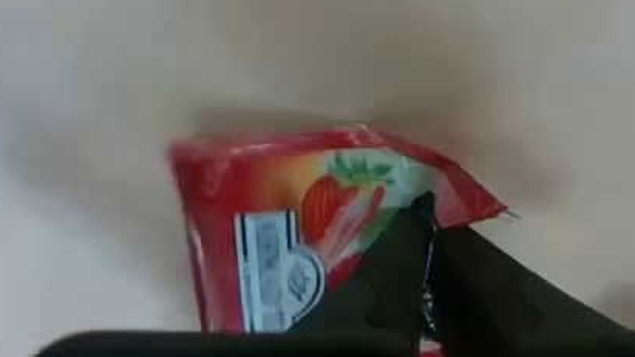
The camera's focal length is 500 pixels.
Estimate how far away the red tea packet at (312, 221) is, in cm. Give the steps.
True size ≈ 6.5 cm
Opposite edges: (189, 244), (486, 190)
Apparent size = √((486 - 189)² + (244 - 190)²) = 302 px
Distance = focal length · true size / apparent size = 500 · 6.5 / 302 = 10.8 cm
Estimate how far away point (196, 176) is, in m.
0.102
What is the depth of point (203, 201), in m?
0.104
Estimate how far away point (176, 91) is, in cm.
9.3
